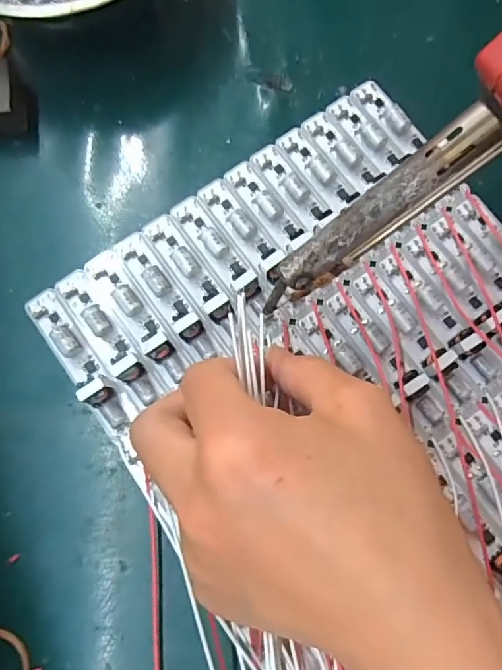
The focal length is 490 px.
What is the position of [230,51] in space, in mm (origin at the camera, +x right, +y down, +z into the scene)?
(-9, -141, 244)

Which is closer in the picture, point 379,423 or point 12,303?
point 379,423

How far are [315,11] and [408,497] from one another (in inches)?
9.49

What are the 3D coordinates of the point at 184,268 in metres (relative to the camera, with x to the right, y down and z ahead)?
(-0.028, -0.028, 0.214)

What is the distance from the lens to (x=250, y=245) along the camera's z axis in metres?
0.222

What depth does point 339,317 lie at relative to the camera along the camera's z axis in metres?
0.212

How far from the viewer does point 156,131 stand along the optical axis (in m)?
0.234

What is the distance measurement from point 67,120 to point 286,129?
0.105 metres

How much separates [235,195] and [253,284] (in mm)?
49

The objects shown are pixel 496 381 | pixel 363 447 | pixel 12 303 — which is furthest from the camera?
pixel 12 303

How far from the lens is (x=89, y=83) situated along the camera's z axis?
0.242m

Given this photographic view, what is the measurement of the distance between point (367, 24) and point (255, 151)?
0.303 feet

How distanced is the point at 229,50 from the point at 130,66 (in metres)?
0.049

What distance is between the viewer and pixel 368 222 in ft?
0.525

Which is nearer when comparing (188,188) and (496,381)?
(496,381)

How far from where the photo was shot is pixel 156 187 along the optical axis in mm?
230

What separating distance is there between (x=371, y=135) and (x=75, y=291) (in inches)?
5.94

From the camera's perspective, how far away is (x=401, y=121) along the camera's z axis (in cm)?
22.1

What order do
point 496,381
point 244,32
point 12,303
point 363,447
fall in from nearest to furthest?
point 363,447
point 496,381
point 12,303
point 244,32

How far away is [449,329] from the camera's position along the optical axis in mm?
207

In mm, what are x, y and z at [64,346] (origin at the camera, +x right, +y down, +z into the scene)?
(-76, 5, 209)

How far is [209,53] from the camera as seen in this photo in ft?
0.803
